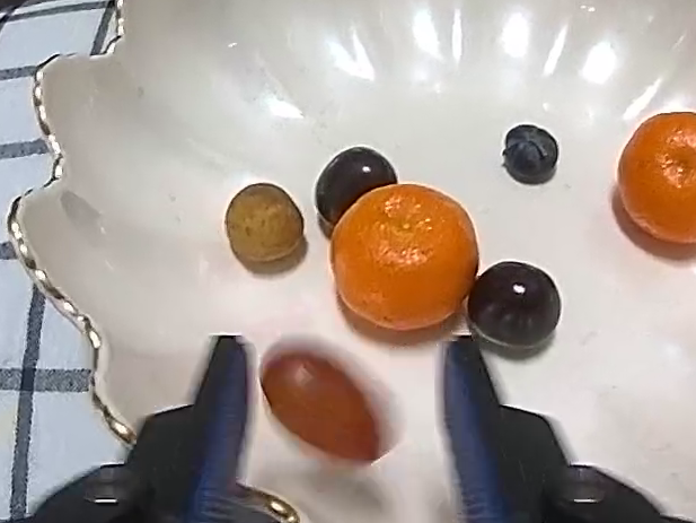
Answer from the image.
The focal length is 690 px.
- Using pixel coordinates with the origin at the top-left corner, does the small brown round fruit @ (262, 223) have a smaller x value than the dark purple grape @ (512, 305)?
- yes
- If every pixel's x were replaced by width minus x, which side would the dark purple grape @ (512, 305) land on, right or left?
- left
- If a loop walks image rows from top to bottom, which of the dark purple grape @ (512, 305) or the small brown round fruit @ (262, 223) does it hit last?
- the dark purple grape
